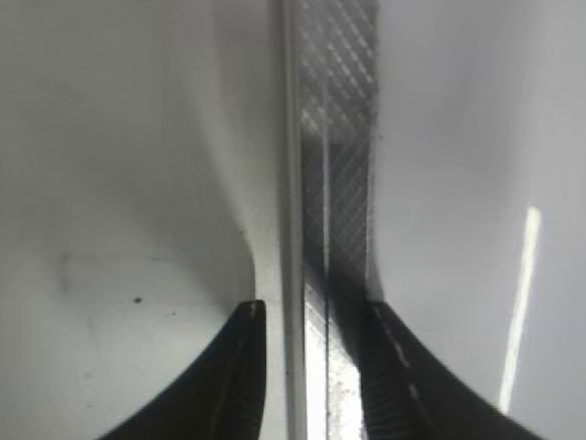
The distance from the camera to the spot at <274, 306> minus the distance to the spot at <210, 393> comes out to 4 centimetres.
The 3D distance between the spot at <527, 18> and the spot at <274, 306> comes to 9 centimetres.
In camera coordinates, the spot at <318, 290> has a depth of 12 centimetres.
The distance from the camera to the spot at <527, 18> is 10 centimetres.
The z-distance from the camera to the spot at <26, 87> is 10 centimetres.
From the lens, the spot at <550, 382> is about 15 centimetres away.
